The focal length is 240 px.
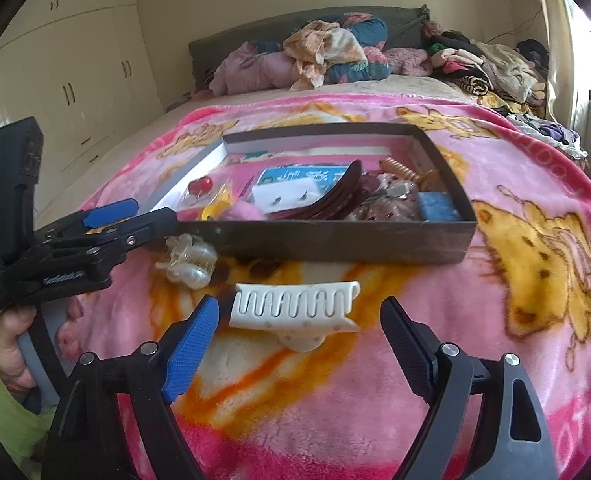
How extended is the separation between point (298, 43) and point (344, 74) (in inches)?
11.32

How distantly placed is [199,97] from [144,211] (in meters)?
1.885

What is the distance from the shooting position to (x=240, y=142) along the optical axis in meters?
0.363

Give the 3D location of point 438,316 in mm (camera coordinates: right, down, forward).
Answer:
(91, 49, 129)

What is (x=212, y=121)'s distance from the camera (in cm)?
61.6

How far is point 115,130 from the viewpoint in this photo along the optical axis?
178.8cm

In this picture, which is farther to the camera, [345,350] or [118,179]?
[118,179]

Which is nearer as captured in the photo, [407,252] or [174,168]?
[407,252]

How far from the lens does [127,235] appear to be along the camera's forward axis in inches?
4.58

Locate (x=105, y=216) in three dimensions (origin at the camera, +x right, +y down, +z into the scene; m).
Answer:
(-0.179, -0.021, 0.176)

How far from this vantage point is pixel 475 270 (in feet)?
0.461

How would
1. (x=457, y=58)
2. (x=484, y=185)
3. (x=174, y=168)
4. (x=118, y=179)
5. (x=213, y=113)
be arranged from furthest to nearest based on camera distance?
(x=457, y=58) → (x=213, y=113) → (x=118, y=179) → (x=174, y=168) → (x=484, y=185)

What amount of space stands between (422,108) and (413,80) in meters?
0.787

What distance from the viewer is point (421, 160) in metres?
0.257

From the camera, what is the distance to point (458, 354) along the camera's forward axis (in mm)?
63

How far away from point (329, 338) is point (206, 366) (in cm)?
8.3

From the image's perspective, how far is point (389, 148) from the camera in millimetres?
306

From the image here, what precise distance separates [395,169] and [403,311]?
184 millimetres

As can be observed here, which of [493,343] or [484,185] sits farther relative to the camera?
[484,185]

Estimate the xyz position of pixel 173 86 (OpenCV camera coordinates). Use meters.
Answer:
(-1.413, -1.758, 2.116)

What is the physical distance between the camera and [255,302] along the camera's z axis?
134mm

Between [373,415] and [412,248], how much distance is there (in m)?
0.108

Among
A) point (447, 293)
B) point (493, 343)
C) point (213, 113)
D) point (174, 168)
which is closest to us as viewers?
point (493, 343)
